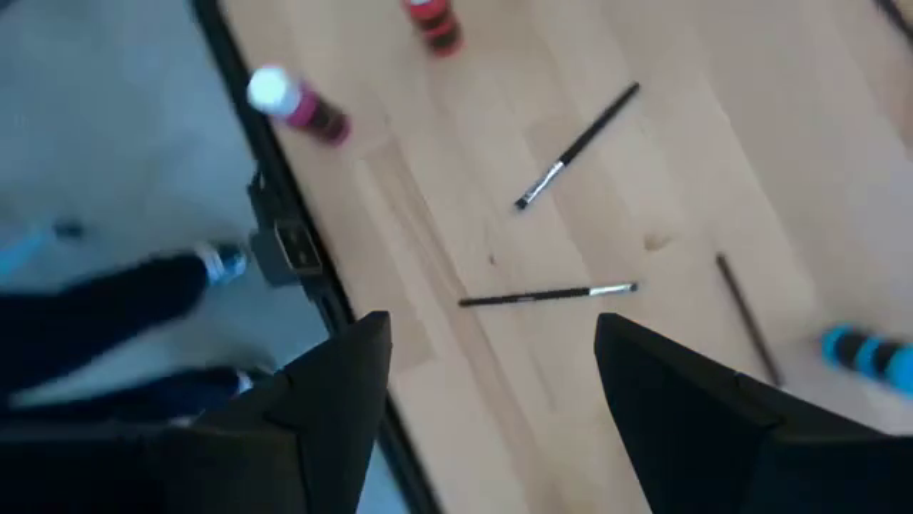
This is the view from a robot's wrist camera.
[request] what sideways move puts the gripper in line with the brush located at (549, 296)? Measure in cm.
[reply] 6.4 cm to the right.
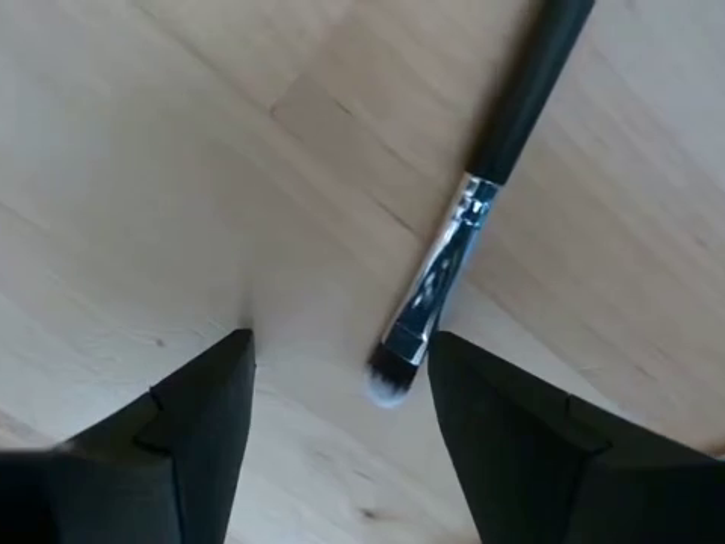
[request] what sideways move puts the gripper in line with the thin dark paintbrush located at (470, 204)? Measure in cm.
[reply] 2.3 cm to the right.
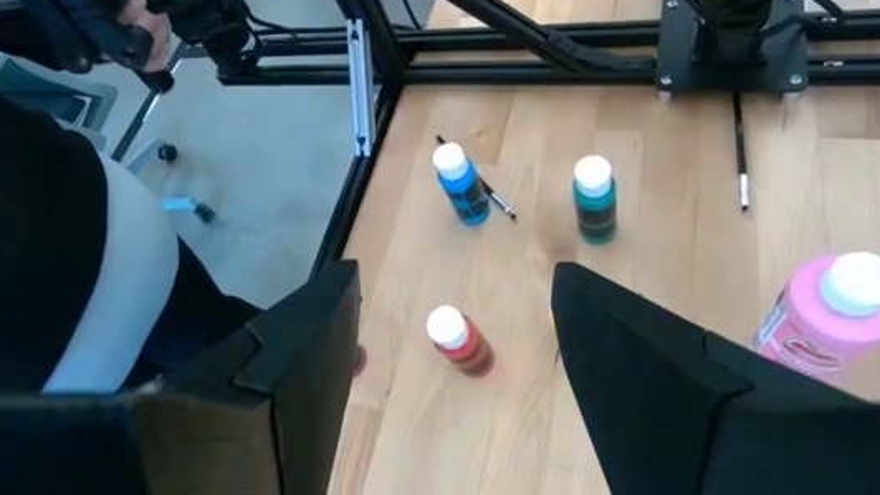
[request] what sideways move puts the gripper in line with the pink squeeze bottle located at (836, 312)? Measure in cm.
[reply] 21.0 cm to the right.
